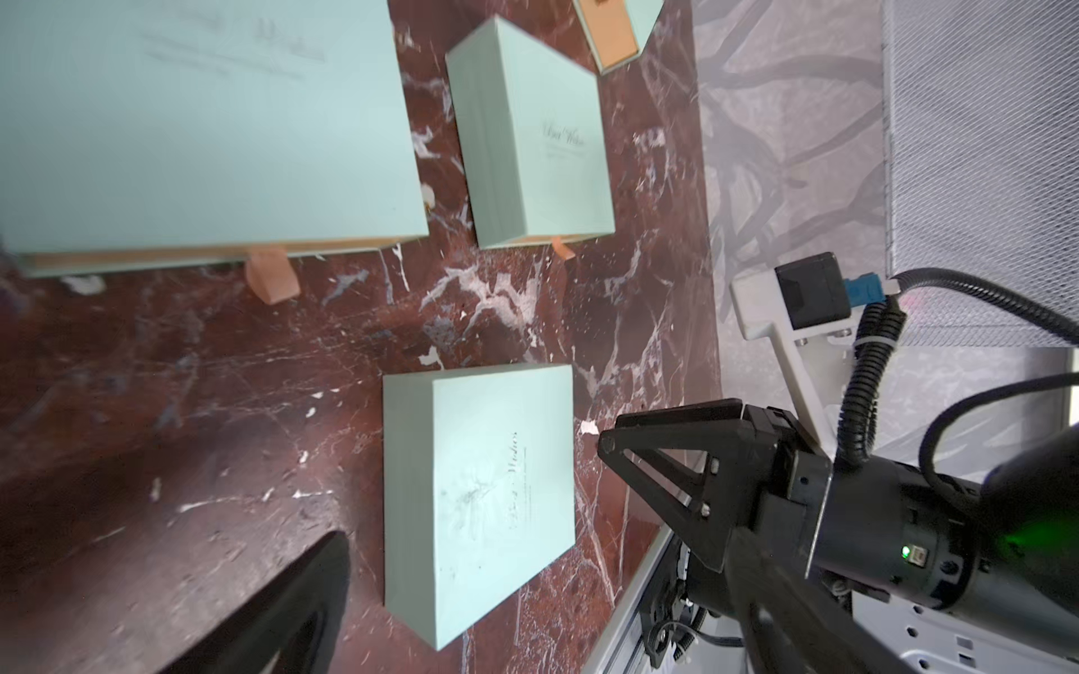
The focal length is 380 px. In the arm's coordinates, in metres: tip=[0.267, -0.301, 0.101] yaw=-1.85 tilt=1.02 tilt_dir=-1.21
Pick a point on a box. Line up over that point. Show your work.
Box: at (477, 445)
Where the gripper would land: (356, 482)
Error right in the picture ~ 0.031 m
Error up in the picture ~ 0.013 m
Picture right, in the arm's axes = (cos(yaw), sin(yaw)) = (cos(-1.85), sin(-1.85)) = (-0.276, -0.961)
Picture up, in the arm's axes = (-sin(yaw), cos(yaw)) = (0.961, -0.276)
Move = error right * picture right + error up * picture up = 0.031 * (-0.276, -0.961) + 0.013 * (0.961, -0.276) = (0.004, -0.033) m
Goal = tip + move = (0.267, -0.301) + (0.004, -0.033) = (0.271, -0.334) m
Distance to move = sqrt(0.004**2 + (-0.033)**2) = 0.033 m
Lined up already (within 0.02 m)? 0.033 >= 0.02, so no
